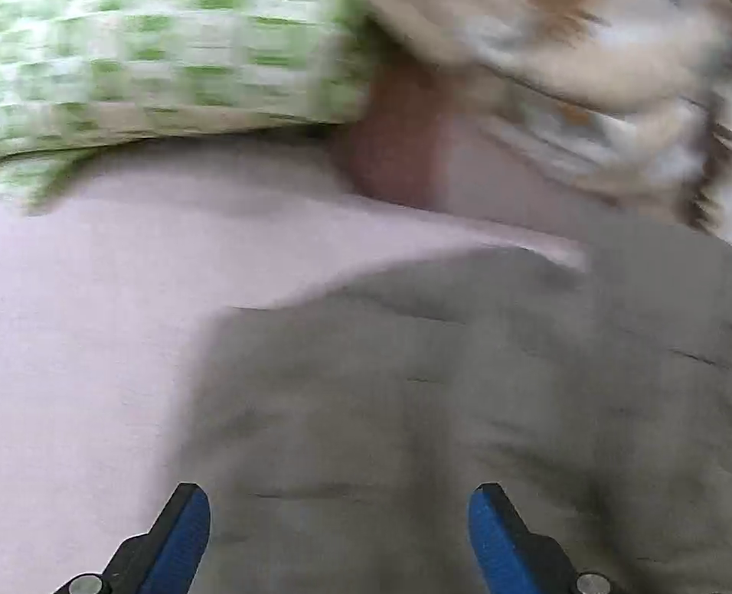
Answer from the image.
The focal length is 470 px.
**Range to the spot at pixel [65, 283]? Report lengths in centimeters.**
About 32.3 centimeters.

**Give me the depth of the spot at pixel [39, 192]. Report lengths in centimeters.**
Roughly 38.2 centimeters.

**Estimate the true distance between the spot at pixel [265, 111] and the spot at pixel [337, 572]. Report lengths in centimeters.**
Roughly 30.1 centimeters.

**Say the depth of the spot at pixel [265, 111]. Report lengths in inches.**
About 12.7 inches from the camera.

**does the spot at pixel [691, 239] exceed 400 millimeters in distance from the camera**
No.

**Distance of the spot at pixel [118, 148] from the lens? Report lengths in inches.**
The spot at pixel [118, 148] sits about 17.0 inches away.

